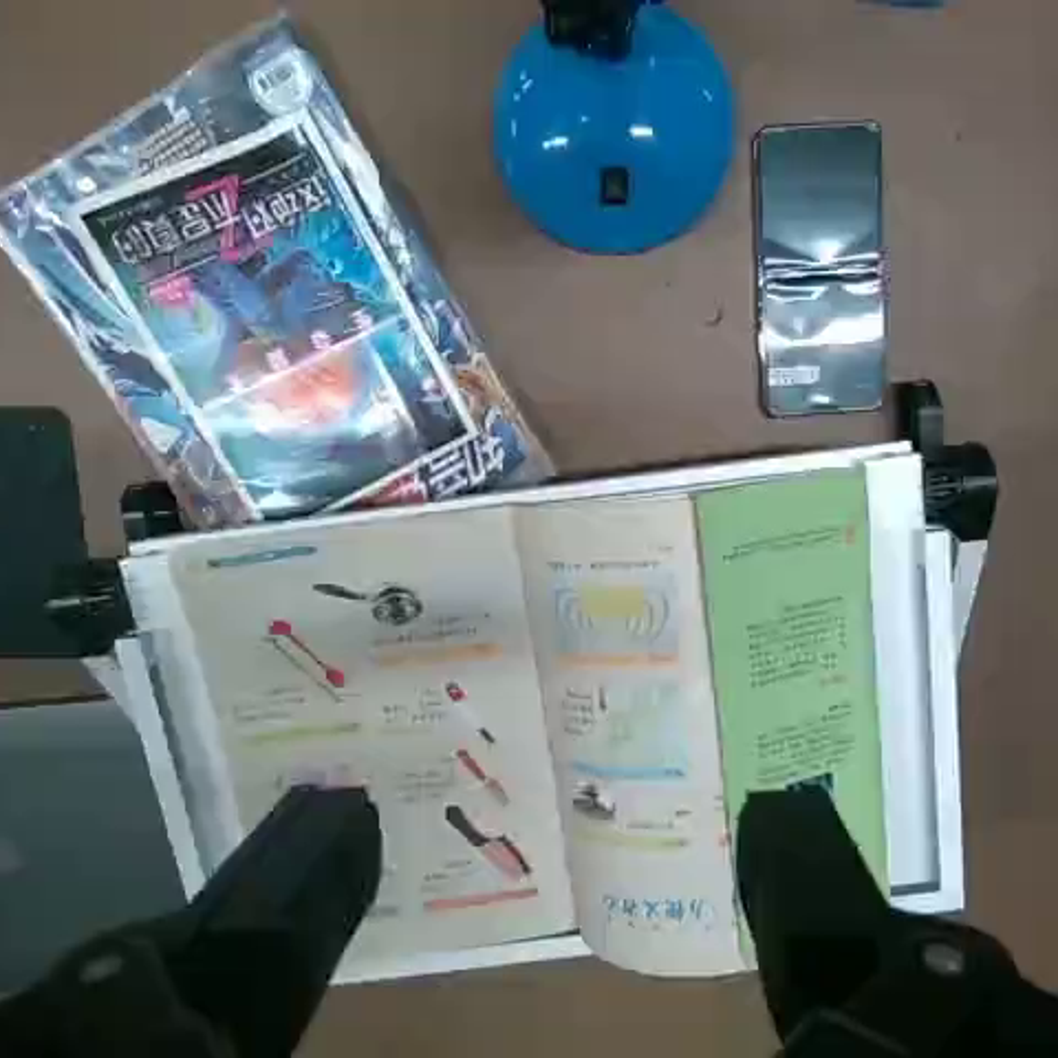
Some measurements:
> What displacement of the plastic-sleeved blue booklet near (x=219, y=247), in camera-frame left/right, up/down and forward/back, would make it coincide with the book near (x=556, y=688)? Answer in centimetres.
right 19.4, down 23.7, back 5.8
> Pick the black phone as your reference: is the plastic-sleeved blue booklet to the left or to the right in the frame?
left
> Take the black phone as the reference point: in the frame, is the book up or down from it?
down
> Looking at this image, is the green page placed to the right or the left of the book?
right
> if the fingers only open to 4 cm, is the black phone too wide for them? Write 1 for yes and 0 for no.
1
> As seen in the frame, should the plastic-sleeved blue booklet be carried up or down to reach the green page?
down
